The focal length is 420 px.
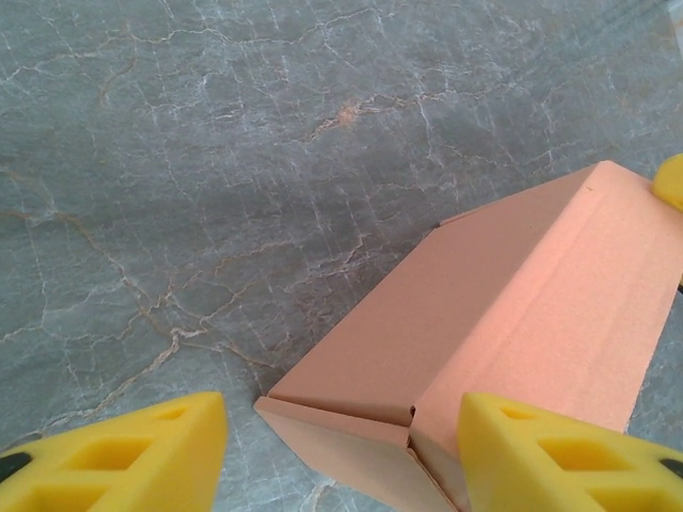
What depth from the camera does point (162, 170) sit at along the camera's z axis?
18.2 centimetres

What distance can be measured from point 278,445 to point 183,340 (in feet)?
0.20

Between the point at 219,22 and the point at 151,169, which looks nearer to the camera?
the point at 151,169

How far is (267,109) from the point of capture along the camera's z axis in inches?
8.50

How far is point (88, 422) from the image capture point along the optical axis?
5.91 inches

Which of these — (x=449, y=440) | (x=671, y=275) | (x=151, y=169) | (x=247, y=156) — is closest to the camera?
(x=449, y=440)

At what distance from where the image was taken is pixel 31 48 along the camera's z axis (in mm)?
166

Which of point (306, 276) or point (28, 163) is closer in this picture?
point (28, 163)

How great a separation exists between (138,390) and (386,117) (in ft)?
0.66

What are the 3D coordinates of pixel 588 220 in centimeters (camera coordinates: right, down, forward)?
(8.7, -1.3, 14.4)

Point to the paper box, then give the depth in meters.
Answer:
[512,309], 0.119 meters

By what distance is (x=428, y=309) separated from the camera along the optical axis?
0.15 meters

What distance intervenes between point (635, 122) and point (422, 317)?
0.45 m

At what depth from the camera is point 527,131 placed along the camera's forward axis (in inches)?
13.16

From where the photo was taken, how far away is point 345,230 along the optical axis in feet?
0.74

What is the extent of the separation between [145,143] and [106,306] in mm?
72

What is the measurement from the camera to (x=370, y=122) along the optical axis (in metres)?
0.25

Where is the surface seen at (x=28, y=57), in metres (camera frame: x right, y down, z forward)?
(-0.122, -0.079, 0.165)
